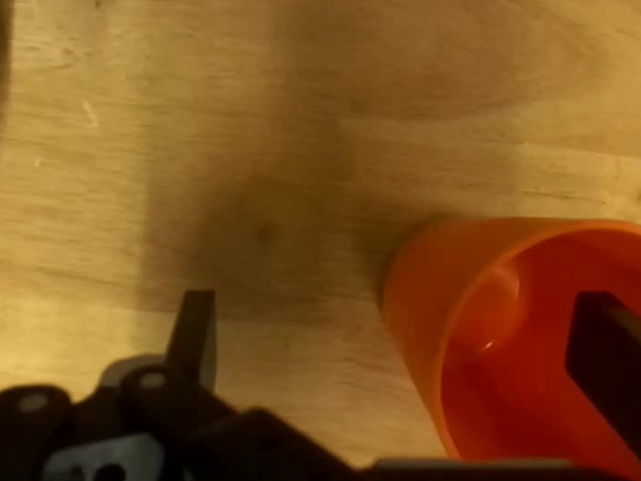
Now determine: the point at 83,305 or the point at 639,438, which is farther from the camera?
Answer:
point at 83,305
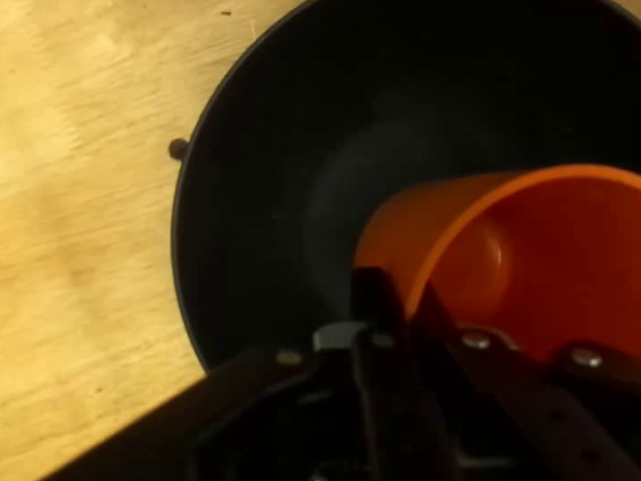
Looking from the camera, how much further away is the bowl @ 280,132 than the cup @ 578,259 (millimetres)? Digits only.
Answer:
35
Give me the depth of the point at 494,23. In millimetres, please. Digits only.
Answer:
223
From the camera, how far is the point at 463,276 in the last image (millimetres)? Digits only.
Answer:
253
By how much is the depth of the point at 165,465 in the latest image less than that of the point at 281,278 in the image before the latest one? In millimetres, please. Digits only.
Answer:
153
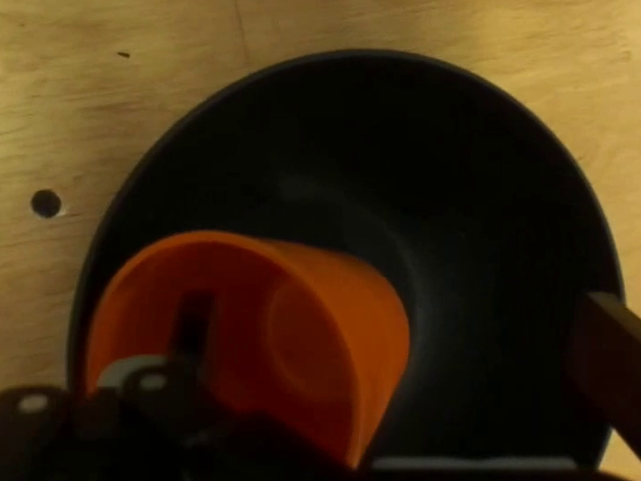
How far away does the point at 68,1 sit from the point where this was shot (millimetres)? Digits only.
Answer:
221
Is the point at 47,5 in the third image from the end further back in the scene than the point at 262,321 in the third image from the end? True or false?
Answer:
False.
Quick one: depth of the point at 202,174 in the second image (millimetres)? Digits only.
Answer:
217
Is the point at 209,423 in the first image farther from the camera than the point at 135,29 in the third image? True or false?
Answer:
False.
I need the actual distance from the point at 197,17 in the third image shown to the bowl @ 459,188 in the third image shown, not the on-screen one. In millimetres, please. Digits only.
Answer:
112
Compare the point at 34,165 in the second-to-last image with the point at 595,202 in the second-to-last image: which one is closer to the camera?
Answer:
point at 595,202 in the second-to-last image
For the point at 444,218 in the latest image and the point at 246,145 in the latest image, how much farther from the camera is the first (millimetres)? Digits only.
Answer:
38
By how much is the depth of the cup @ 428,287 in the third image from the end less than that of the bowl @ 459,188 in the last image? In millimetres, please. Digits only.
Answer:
36
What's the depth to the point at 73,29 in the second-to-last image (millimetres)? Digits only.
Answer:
270
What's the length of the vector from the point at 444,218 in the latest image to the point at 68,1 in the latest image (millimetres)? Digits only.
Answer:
154
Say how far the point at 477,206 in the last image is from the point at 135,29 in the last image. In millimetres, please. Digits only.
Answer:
136
